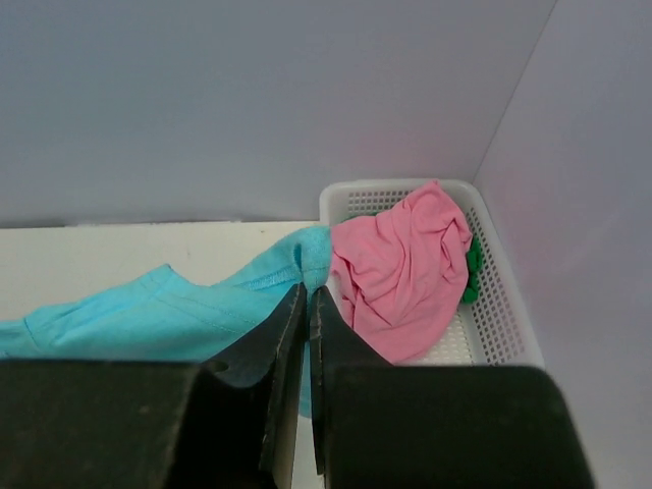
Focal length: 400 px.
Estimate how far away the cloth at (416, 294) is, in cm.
62.0
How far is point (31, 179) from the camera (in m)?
0.63
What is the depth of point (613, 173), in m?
0.38
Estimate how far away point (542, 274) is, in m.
0.50
